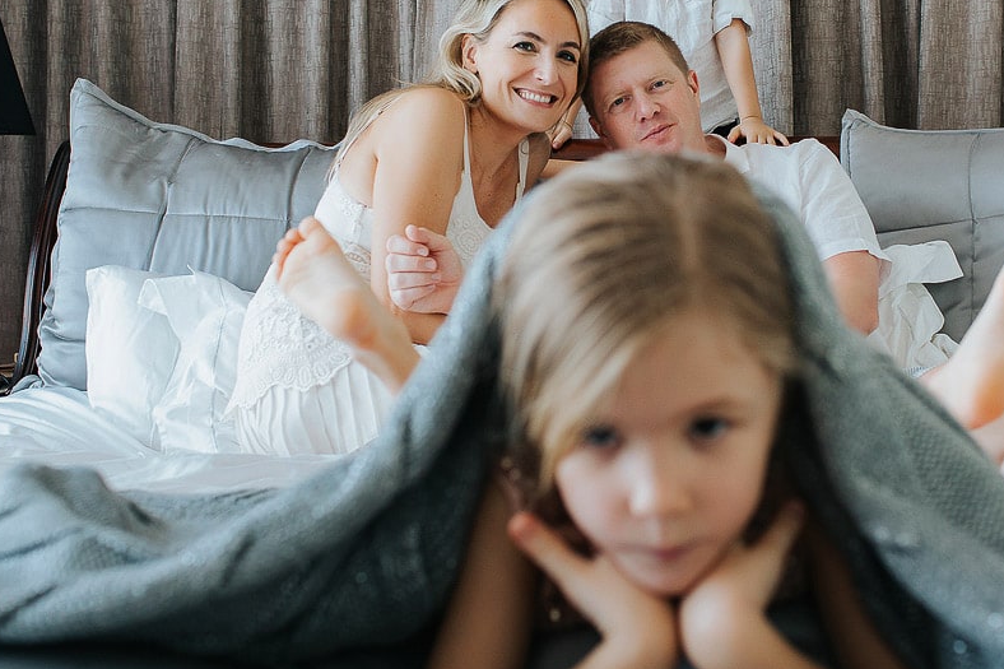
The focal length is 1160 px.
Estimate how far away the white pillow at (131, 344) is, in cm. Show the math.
Edge pixels: (145, 271), (142, 442)
True span ~ 26.9 cm
Apparent span = sqrt((145 - 142)**2 + (442 - 271)**2) = 171 px
Depth = focal length * true span / apparent span = 1160 * 26.9 / 171 = 182.5 cm
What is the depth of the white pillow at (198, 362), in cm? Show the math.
Edge pixels: (197, 272), (183, 451)
True span ~ 27.3 cm
Apparent span = sqrt((197 - 183)**2 + (451 - 272)**2) = 180 px
Depth = focal length * true span / apparent span = 1160 * 27.3 / 180 = 175.9 cm
